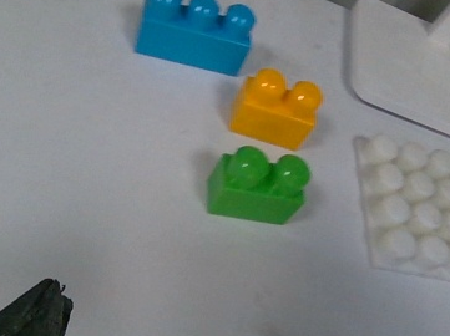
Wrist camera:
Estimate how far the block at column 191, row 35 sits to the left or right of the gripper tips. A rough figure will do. About 3 centimeters left, I think.
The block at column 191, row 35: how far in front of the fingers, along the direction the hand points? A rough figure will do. I'd say 35 centimeters.
